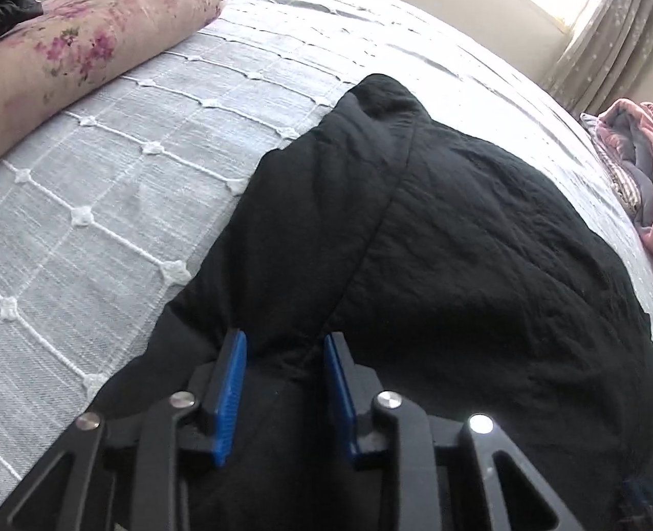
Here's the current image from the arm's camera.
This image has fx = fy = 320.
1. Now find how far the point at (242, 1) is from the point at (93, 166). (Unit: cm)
approx. 46.9 centimetres
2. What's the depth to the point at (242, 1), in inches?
approx. 15.4 inches
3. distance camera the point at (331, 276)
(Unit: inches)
approx. 5.4 inches
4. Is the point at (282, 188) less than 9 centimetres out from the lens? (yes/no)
no
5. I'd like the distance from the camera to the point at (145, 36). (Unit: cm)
approx. 19.3 centimetres
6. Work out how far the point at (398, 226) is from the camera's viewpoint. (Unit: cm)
approx. 15.9 centimetres
